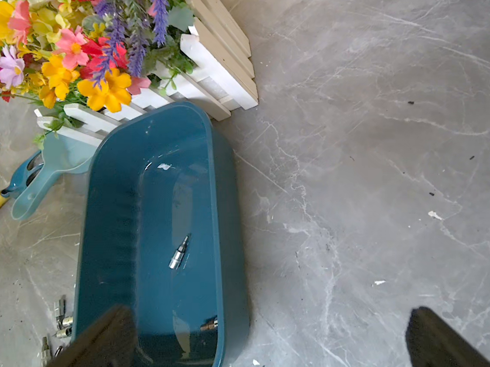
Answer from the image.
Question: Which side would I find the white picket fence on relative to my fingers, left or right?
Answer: Left

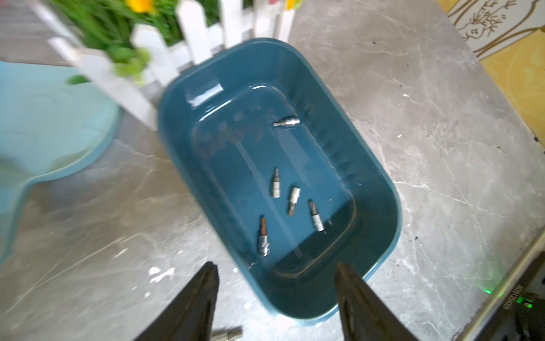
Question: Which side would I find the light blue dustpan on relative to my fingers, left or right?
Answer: Left

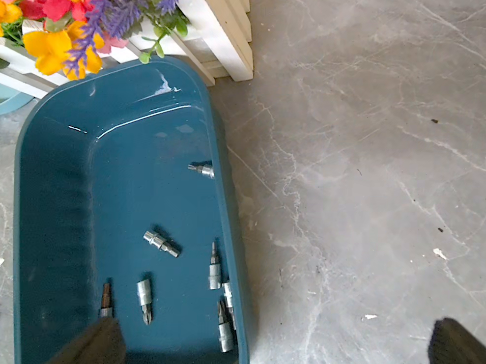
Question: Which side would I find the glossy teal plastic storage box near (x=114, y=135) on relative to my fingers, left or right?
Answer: Left

